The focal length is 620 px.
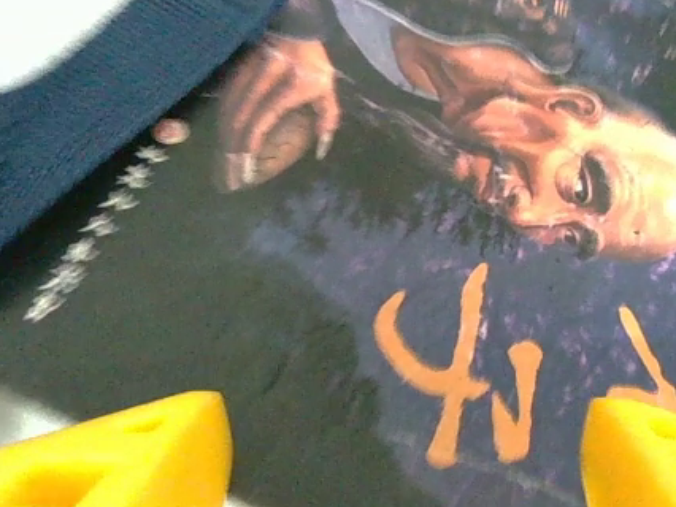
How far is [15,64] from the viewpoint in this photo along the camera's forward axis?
0.136m

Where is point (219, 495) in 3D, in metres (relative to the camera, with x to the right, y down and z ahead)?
(-0.017, 0.036, 0.096)

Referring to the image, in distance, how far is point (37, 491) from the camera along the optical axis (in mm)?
77

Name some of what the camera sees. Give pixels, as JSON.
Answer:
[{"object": "navy strap", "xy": [40, 160]}]

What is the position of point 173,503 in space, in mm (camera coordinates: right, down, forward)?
(-20, 30, 79)

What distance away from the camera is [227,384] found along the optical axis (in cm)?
11.6

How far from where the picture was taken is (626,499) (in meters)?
0.076

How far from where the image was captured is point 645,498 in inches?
2.78

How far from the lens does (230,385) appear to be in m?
0.117

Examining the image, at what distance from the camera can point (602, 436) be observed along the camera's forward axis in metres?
0.085

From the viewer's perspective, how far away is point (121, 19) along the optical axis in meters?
0.140

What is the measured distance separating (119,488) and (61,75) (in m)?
0.096
